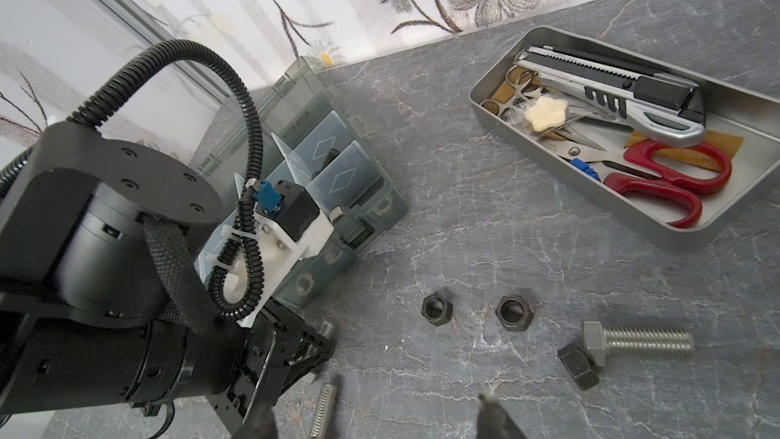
Seen from the wrist camera, if the silver screw located at (x=606, y=341) were carried over to a box held by the gripper, which way would the silver screw located at (x=606, y=341) move, left or right?
Answer:
Left
If you stood where the camera is, facing the same way, which way, left or right, would you turn your head to look straight at the metal tin located at (x=777, y=125)?
Answer:
Right
